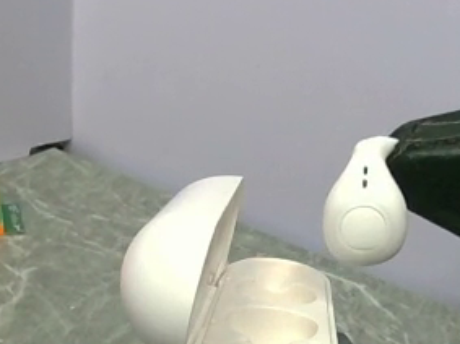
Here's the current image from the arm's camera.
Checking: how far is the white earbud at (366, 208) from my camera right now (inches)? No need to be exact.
The depth is 4 in.

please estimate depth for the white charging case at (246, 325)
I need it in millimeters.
110 mm from the camera.

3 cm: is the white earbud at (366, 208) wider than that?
No

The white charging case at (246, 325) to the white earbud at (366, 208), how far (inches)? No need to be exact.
They're about 1 in apart.

